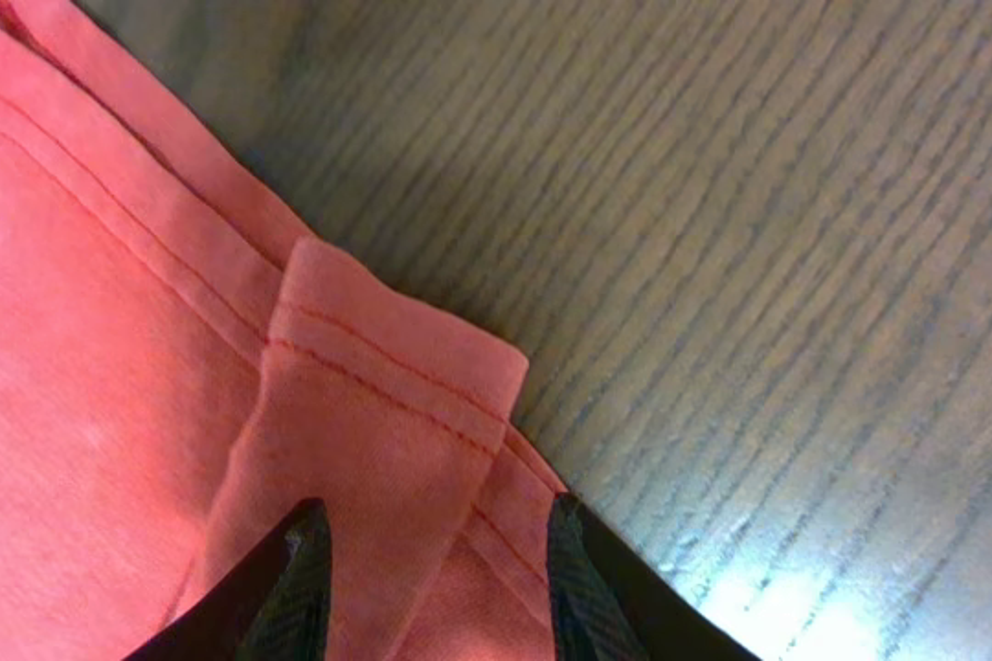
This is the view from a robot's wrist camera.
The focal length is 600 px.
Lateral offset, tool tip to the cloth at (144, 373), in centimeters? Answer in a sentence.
Measured left/right from the fingertips, the cloth at (144, 373) sits 6.3 centimeters to the left.
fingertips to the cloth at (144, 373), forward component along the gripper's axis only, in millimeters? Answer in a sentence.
Counting only the direction the gripper points, the cloth at (144, 373) is ahead of the jaw tips by 40 millimeters.
